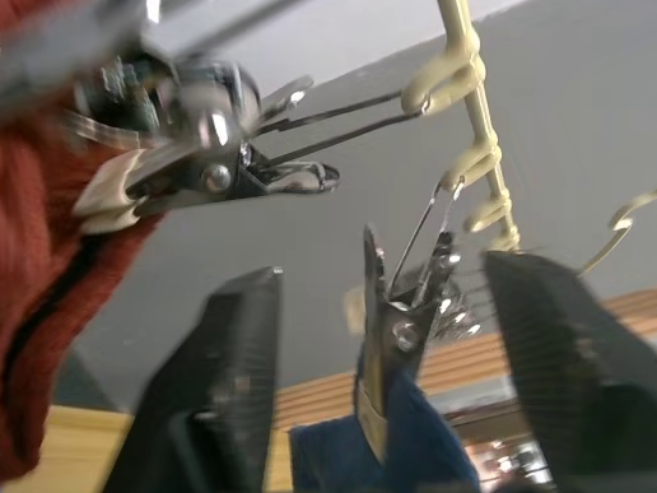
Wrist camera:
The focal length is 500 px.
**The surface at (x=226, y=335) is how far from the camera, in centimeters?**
8.4 cm.

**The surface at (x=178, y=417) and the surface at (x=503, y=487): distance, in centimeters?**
4.5 cm.

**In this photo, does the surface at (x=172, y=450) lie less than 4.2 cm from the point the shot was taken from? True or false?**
False.

